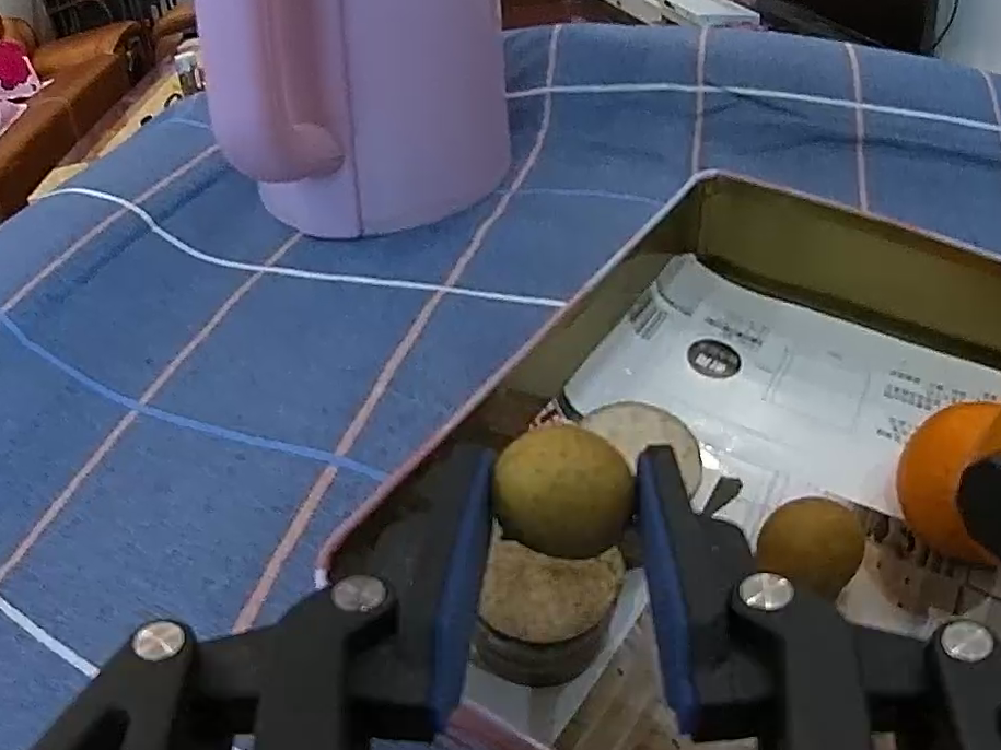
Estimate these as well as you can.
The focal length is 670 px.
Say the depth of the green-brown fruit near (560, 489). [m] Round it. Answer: 0.11
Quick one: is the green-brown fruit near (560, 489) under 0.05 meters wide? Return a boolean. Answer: True
